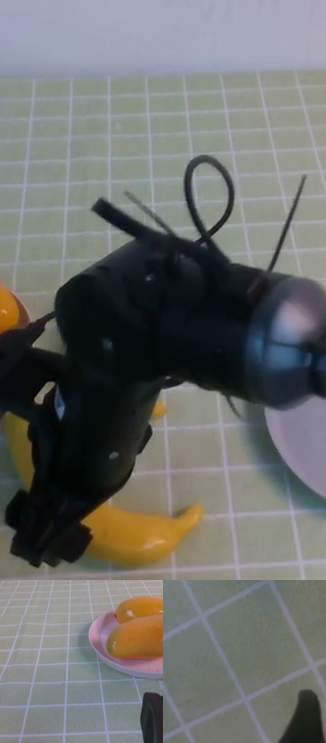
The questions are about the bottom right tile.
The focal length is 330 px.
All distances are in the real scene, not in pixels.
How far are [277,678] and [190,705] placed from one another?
0.187ft

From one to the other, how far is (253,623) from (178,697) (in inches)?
2.59

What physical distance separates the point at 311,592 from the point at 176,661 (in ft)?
0.296

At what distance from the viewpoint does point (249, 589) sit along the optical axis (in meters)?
0.188

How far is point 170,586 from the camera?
0.661 feet

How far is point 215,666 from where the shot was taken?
0.201 meters

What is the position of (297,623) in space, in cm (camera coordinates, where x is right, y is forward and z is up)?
(3.0, 18.4, 2.1)

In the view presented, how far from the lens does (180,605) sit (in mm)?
201

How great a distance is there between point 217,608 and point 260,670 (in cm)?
4.3

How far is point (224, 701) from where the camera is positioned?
0.203 meters

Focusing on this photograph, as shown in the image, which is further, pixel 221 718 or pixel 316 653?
pixel 221 718

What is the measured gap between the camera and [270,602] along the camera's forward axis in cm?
18.6

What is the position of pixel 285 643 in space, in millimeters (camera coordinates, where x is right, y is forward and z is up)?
(23, 188, 10)

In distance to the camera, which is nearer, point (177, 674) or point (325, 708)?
point (325, 708)

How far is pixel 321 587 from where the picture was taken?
17.7 centimetres

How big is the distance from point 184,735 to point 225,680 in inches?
1.76

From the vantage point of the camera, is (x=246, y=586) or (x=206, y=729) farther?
(x=206, y=729)

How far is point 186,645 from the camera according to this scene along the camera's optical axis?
204 millimetres

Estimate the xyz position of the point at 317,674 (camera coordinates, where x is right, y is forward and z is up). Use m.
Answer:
(0.041, 0.185, -0.008)

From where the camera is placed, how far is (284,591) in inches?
7.22

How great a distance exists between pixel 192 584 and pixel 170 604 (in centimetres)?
1.8
